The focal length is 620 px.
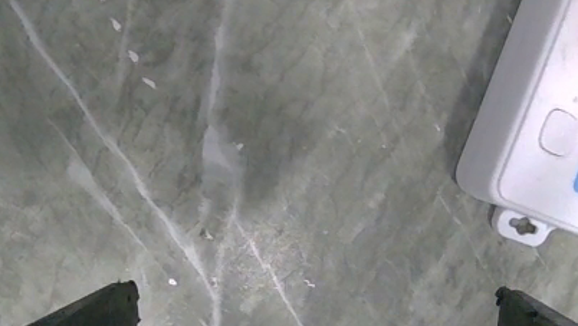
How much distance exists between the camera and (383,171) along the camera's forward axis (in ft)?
0.761

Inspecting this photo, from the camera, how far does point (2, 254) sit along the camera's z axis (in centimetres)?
20.0

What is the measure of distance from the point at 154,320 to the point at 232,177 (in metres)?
0.057

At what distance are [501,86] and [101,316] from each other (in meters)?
0.163

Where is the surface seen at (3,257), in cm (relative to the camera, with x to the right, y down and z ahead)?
(-8.9, 3.0, 20.1)

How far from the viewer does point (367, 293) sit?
9.37 inches

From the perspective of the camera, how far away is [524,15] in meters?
0.227

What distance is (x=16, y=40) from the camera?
0.193 meters

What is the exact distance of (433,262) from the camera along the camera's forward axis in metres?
0.244

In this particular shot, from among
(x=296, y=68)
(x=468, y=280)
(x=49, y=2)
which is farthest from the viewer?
(x=468, y=280)

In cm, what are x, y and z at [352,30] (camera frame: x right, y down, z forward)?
(2.3, -4.6, 22.1)

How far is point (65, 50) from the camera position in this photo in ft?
0.647

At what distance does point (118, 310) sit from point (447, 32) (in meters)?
0.156

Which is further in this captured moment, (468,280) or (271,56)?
(468,280)

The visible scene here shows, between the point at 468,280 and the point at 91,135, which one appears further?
the point at 468,280

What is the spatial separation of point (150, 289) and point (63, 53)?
0.264 ft

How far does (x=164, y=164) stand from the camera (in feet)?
0.689

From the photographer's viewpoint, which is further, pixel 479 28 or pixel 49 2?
pixel 479 28

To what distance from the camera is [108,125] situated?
20.4 cm

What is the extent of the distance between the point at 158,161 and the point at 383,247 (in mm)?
90

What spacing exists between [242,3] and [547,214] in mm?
130

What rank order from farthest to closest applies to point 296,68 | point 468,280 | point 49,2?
point 468,280
point 296,68
point 49,2

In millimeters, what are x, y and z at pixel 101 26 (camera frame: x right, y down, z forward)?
(-57, -41, 199)
